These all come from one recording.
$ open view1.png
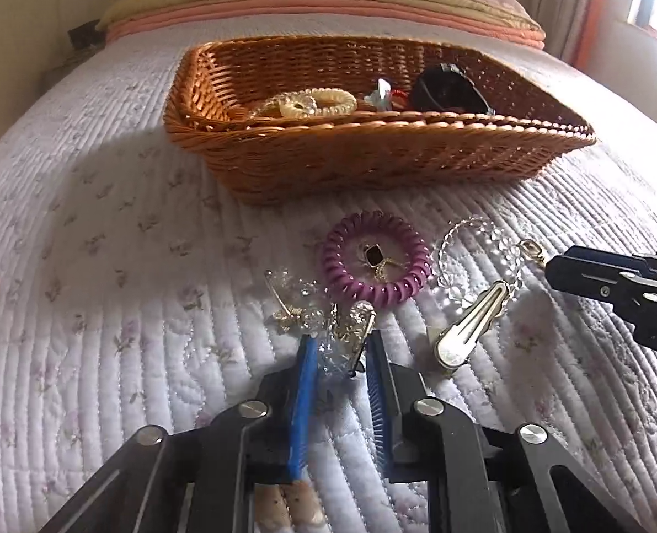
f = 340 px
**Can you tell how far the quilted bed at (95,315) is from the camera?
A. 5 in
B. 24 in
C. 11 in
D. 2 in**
A

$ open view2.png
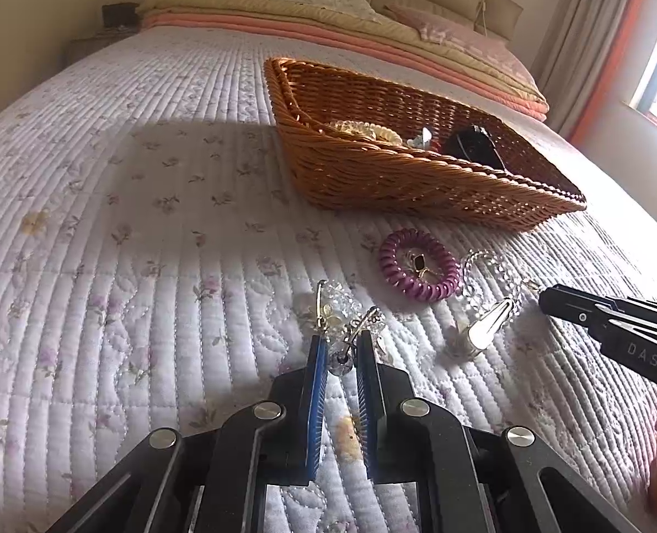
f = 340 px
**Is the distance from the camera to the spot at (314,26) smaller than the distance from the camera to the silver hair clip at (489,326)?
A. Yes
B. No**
B

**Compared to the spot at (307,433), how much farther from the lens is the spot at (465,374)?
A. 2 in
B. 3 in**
B

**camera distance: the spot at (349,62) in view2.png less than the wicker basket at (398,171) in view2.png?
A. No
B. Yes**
A

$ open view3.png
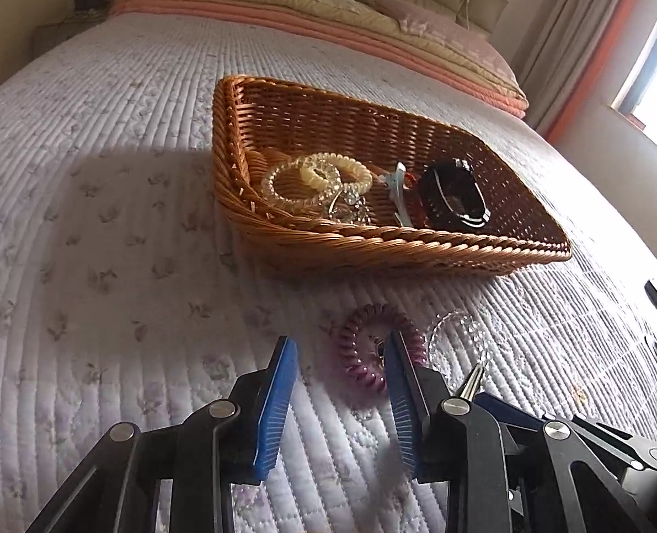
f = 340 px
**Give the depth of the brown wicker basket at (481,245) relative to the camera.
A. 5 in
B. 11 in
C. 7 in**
C

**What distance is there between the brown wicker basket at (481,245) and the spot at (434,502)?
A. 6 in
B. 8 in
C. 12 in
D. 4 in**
A

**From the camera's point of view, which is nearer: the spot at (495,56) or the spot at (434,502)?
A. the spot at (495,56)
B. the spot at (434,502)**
B

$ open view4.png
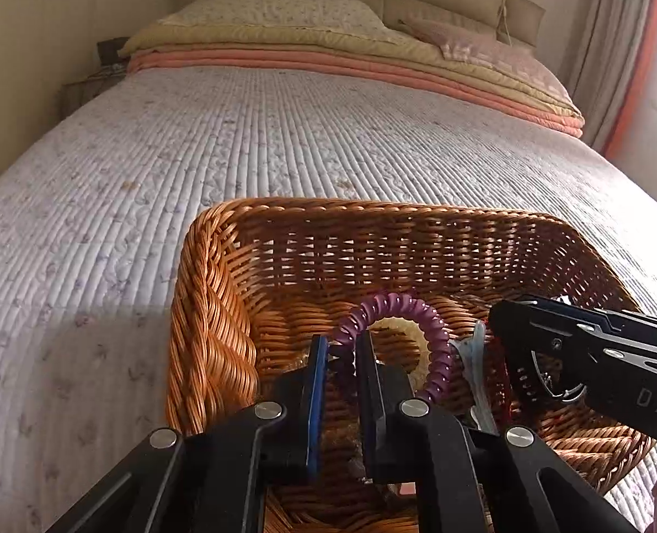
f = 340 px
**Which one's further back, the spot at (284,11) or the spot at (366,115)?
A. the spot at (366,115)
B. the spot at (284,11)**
B

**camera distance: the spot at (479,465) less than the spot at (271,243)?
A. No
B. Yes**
B

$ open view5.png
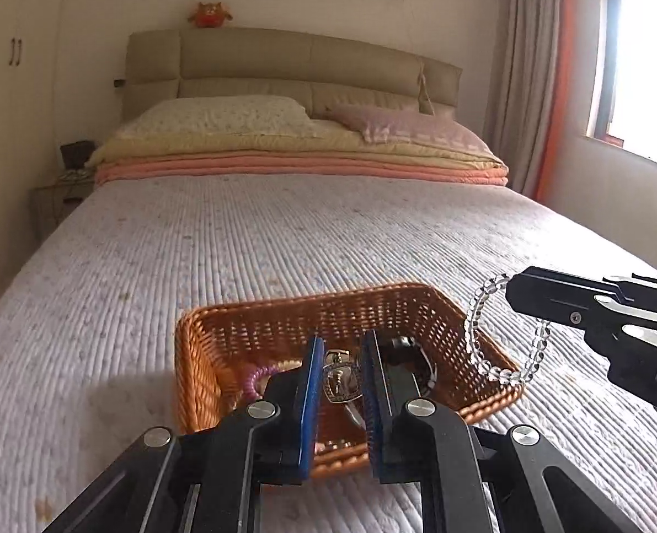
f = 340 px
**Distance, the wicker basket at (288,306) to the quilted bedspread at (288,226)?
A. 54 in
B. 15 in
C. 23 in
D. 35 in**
B

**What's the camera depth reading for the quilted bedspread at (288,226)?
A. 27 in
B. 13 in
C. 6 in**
A

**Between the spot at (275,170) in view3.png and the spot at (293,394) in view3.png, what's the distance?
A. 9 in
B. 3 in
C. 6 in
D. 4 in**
C

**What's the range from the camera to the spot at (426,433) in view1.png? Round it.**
3 in

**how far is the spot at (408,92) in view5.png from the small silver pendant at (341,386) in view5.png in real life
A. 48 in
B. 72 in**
B

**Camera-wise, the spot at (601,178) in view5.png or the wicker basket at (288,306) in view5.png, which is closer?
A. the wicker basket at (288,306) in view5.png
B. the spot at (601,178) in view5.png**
A

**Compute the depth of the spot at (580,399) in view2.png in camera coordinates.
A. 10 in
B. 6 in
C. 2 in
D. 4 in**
B

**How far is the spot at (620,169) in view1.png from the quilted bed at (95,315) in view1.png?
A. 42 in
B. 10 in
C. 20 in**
C

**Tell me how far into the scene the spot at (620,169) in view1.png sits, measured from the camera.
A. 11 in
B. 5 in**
A

